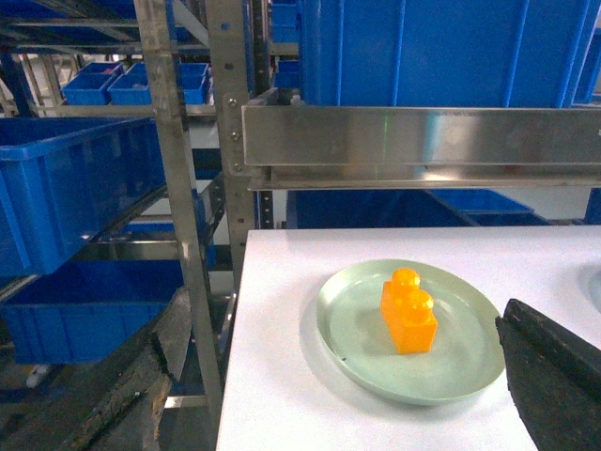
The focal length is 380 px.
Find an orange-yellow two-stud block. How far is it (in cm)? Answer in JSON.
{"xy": [408, 310], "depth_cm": 32.7}
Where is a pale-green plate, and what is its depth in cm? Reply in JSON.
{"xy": [339, 330], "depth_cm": 35.6}
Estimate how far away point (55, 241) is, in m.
0.502
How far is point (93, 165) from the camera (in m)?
0.595
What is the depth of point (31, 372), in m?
1.006
